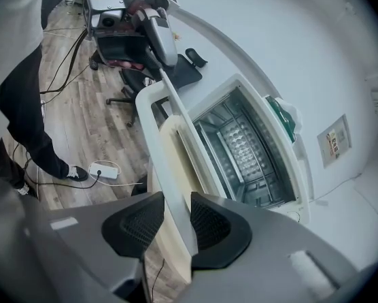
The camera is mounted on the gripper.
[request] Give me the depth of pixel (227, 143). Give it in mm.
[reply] 461
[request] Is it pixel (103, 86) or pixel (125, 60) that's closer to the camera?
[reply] pixel (125, 60)
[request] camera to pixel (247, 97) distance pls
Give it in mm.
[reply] 213
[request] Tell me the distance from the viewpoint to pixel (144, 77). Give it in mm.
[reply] 934
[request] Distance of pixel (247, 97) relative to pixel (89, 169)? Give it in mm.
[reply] 1019
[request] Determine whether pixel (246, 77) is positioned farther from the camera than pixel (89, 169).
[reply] Yep
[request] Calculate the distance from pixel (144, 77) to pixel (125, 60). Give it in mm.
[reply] 1164
